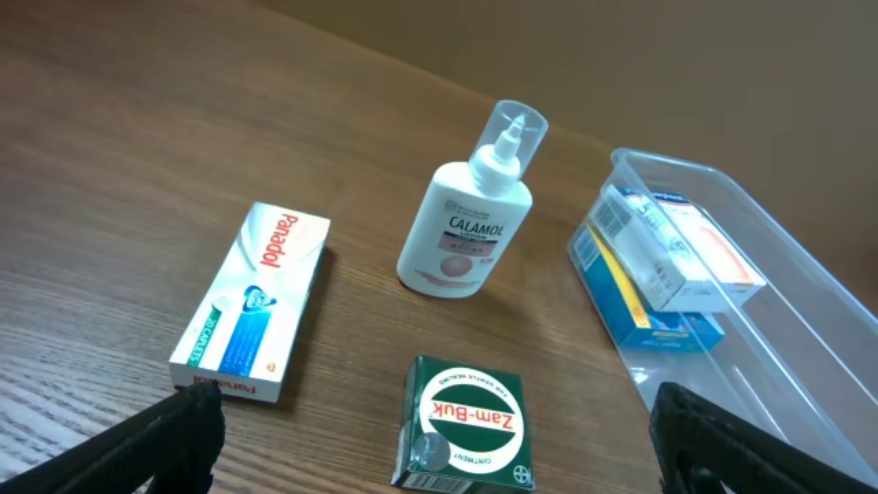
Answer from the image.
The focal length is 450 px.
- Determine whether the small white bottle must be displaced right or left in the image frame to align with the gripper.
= left
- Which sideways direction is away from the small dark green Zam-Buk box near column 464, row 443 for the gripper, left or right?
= left
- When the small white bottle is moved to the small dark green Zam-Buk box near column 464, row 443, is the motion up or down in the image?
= down
